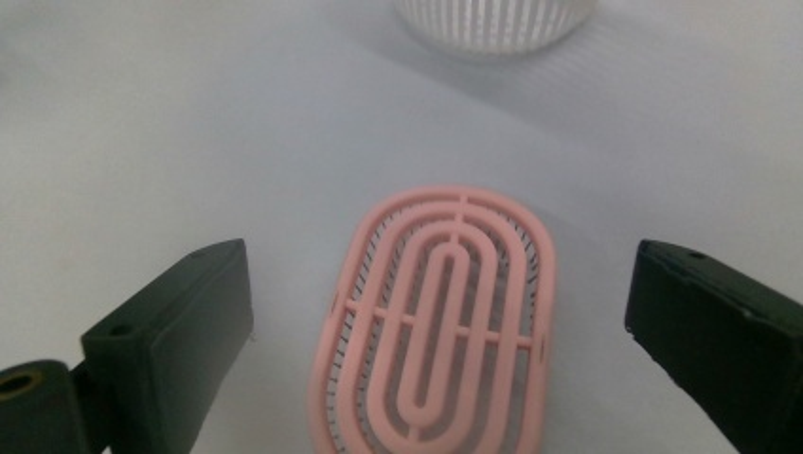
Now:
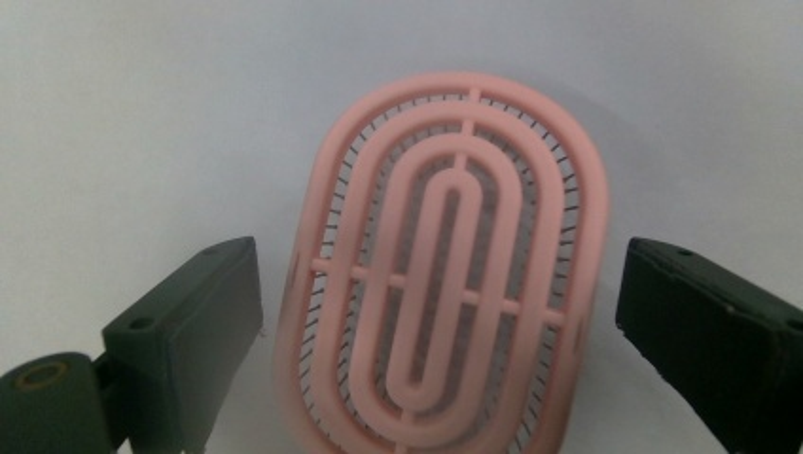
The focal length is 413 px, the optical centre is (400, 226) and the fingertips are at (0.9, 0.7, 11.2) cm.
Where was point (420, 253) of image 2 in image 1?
[425, 299]
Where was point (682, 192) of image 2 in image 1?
[624, 278]
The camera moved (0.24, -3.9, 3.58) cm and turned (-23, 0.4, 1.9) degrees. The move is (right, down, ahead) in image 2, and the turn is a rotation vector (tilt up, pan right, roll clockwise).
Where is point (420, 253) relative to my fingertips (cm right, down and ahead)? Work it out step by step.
In image 1: (425, 299)
Lens distortion: small
Corrected for the turn = (425, 299) rotated by (23, -0.4, -1.9) degrees = (422, 130)
Parallax in y = 130 - 253 = -123 px
Pixels from centre = 130 - 226 = -96 px
Depth = (focal length * move down - pixels from centre * move ahead) / parallax = (413 * (-3.9) - (-96) * 3.58) / (-123) = (-1610.7 - (-343.68)) / (-123) = -1267.02 / (-123) = 10.3 cm
Right of the camera = (x - centre x) * depth / focal length = (420 - 400) * 10.3 / 413 = 0.5 cm
Down from the camera = (y - centre y) * depth / focal length = (253 - 226) * 10.3 / 413 = 0.7 cm
From the fingertips = (right, down, depth) - fingertips = (0.5, 0.7, 10.3) - (0.9, 0.7, 11.2) = (-0.4, 0.0, -0.9) cm
Between the fingers? yes
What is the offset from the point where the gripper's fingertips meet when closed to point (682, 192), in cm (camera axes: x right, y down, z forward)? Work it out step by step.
In image 1: (624, 278)
Lens distortion: small
Corrected for the turn = (624, 278) rotated by (23, -0.4, -1.9) degrees = (627, 101)
Parallax in y = 101 - 192 = -91 px
Pixels from centre = 101 - 226 = -125 px
Depth = (focal length * move down - pixels from centre * move ahead) / parallax = (413 * (-3.9) - (-125) * 3.58) / (-91) = (-1610.7 - (-447.5)) / (-91) = -1163.2 / (-91) = 12.8 cm
Right of the camera = (x - centre x) * depth / focal length = (682 - 400) * 12.8 / 413 = 8.7 cm
Down from the camera = (y - centre y) * depth / focal length = (192 - 226) * 12.8 / 413 = -1.1 cm
From the fingertips = (right, down, depth) - fingertips = (8.7, -1.1, 12.8) - (0.9, 0.7, 11.2) = (7.8, -1.8, 1.6) cm
Between the fingers? no
